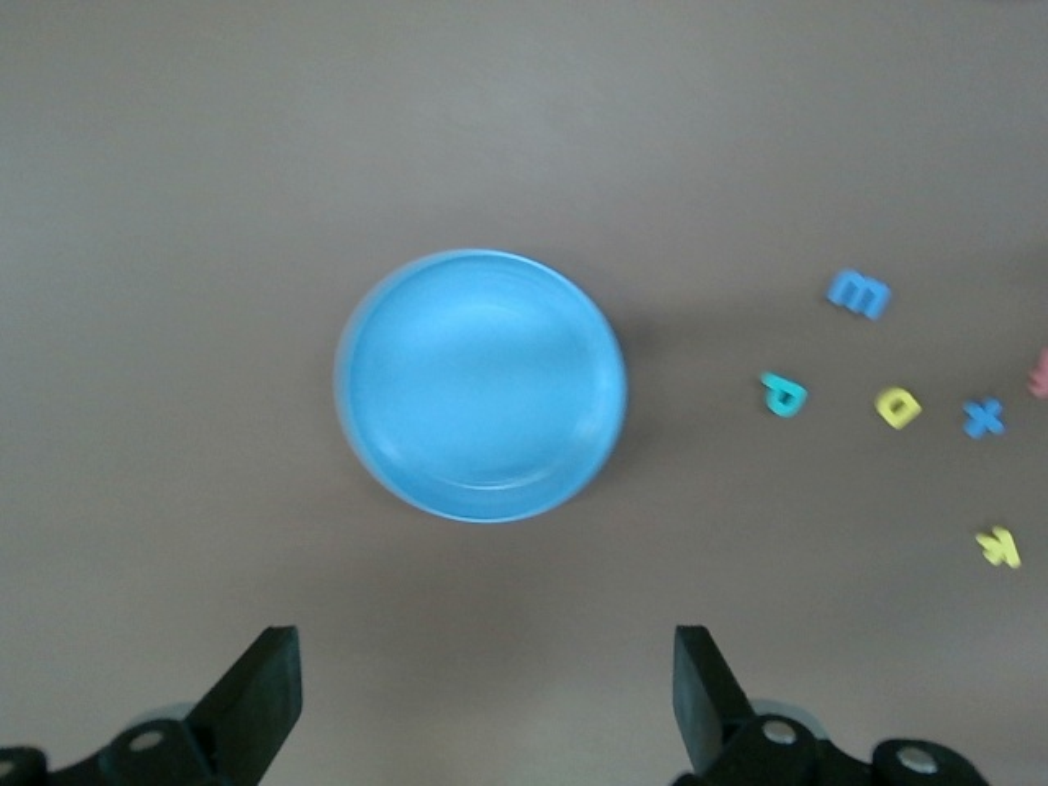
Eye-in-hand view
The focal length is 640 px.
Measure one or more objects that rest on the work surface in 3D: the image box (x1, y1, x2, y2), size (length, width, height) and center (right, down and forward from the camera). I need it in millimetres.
1. blue plate: [334, 251, 627, 522]; [196, 192, 25]; [-30, -2, 457] mm

